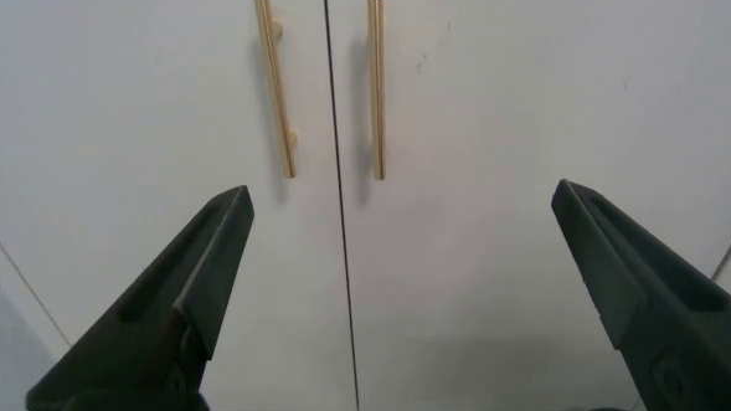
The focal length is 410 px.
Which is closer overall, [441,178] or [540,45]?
[540,45]

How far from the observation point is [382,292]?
1.562 feet

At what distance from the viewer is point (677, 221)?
0.394 meters

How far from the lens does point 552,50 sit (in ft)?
1.021

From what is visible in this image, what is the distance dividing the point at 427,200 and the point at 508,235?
0.317 feet

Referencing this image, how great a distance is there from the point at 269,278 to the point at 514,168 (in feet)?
0.967

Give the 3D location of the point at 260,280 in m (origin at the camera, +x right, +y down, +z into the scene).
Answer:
(-0.124, 0.087, 0.475)

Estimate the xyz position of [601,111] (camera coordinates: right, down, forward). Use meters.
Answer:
(0.199, -0.080, 0.336)

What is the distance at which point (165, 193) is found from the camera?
1.349 feet

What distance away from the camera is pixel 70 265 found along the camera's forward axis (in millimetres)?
478

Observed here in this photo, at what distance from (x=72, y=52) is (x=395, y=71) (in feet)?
0.871

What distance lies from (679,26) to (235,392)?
692 mm

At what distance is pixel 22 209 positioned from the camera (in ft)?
1.426

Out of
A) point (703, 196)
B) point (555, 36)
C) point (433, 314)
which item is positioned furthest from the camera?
point (433, 314)

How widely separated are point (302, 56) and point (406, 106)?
9.4 centimetres

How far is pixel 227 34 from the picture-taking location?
0.320m

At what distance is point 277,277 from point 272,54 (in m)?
0.260

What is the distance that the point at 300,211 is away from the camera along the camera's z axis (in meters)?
0.415

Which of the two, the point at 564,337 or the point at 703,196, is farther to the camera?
the point at 564,337

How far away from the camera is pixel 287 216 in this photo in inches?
16.54

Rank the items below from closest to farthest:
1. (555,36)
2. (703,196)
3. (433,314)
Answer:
1. (555,36)
2. (703,196)
3. (433,314)

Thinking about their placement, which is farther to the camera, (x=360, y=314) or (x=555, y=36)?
(x=360, y=314)

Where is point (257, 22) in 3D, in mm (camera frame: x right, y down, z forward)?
(-83, -140, 314)
